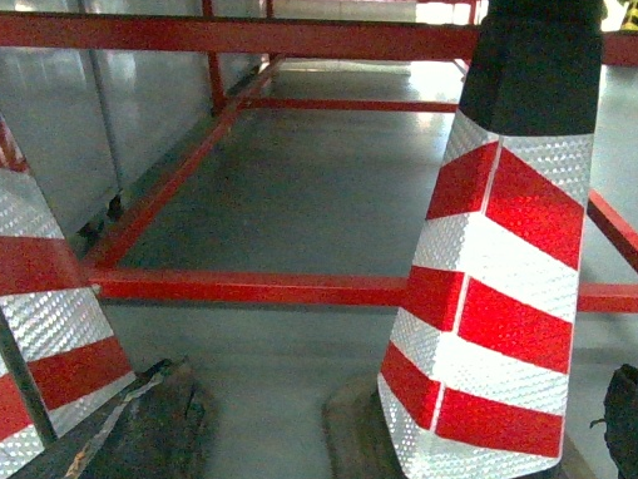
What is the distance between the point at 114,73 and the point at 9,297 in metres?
1.009

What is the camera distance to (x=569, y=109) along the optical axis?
44.1 cm

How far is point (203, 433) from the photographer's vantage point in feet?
2.441

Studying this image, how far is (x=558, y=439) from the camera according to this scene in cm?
58.3

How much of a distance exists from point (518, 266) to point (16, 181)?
0.494 metres

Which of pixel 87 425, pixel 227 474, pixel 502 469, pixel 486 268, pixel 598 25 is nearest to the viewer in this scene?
pixel 87 425

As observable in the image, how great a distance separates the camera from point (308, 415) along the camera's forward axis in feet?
2.672

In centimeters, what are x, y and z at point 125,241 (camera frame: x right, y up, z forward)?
(-39.8, -0.6, 108.6)

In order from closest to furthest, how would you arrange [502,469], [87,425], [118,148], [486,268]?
[87,425] → [486,268] → [502,469] → [118,148]

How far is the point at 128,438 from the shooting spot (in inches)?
3.06

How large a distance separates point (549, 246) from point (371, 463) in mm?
410

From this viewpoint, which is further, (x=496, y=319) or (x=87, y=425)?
(x=496, y=319)

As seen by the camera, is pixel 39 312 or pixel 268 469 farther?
pixel 268 469

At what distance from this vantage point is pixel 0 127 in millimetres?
496

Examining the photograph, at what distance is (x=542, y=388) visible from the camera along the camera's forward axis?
1.804 feet

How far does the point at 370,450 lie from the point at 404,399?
0.504 feet

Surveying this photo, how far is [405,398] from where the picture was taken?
61.6cm

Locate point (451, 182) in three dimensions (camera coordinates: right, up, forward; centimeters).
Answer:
(13.7, 5.9, 51.9)

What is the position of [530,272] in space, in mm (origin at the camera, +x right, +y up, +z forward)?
(213, -33, 493)

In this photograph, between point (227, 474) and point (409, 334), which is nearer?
point (409, 334)

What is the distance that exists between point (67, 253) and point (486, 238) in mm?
441

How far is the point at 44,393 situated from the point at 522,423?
51.3 cm

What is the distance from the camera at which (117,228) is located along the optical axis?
1.106 meters
